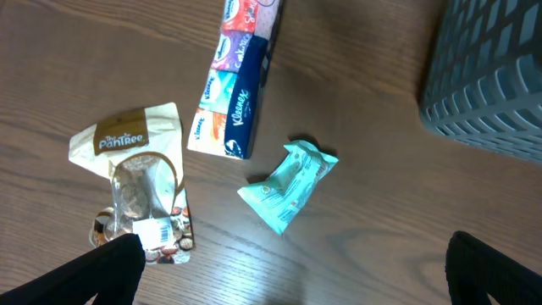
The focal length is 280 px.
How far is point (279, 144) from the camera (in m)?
0.395
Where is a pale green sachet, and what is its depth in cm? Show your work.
Location: (288, 184)
Edges: (257, 214), (321, 151)
Size in the image = √((321 − 257)² + (214 − 151)²) = 90 px
Physical size ≈ 11.9 cm
Distance from the camera = focal length × physical size / size in the image = 280 × 11.9 / 90 = 37.0 cm
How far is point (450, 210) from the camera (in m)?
0.380
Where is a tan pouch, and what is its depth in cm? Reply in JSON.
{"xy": [135, 183], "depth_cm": 37.2}
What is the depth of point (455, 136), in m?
0.334
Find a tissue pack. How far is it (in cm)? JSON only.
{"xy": [237, 85], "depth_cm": 33.9}
